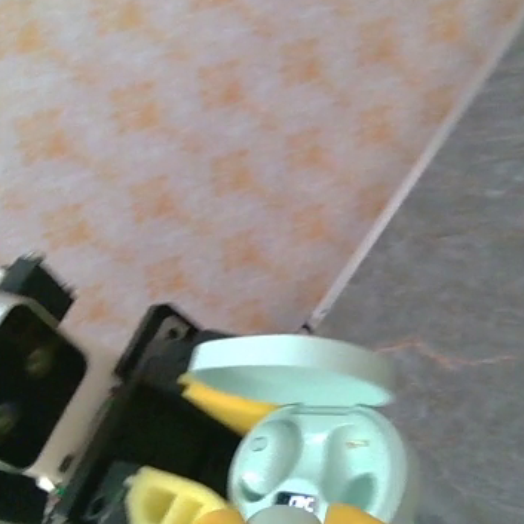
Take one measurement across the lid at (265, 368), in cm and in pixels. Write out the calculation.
Physical span: about 5.4 cm
Opposite edges: (190, 366), (394, 373)
Apparent span = sqrt((394 - 190)^2 + (373 - 366)^2) = 204 px
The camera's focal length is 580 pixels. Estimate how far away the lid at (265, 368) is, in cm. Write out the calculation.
Distance from the camera = focal length * physical span / apparent span = 580 * 5.4 / 204 = 15.4 cm
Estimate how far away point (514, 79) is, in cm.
60.1
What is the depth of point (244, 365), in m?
0.145
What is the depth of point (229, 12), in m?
0.584
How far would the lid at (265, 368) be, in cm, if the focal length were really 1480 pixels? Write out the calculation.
Distance from the camera = focal length * physical span / apparent span = 1480 * 5.4 / 204 = 39.2 cm
